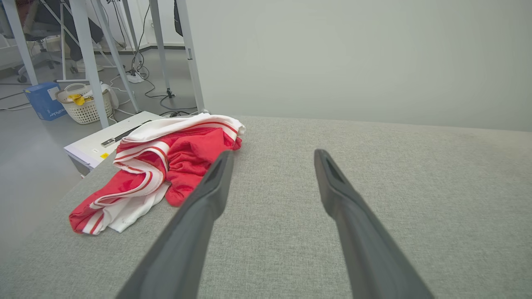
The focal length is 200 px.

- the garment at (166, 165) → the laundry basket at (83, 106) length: 1.089 meters
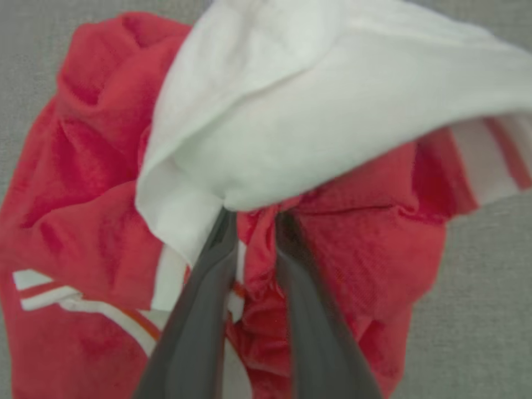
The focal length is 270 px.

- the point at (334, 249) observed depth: 0.091 meters
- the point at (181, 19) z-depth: 0.103 meters
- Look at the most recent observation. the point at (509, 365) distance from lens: 0.093 meters
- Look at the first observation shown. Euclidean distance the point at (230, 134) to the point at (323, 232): 0.170 meters
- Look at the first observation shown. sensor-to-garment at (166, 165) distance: 0.256 meters
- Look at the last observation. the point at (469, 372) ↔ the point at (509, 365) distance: 0.014 meters
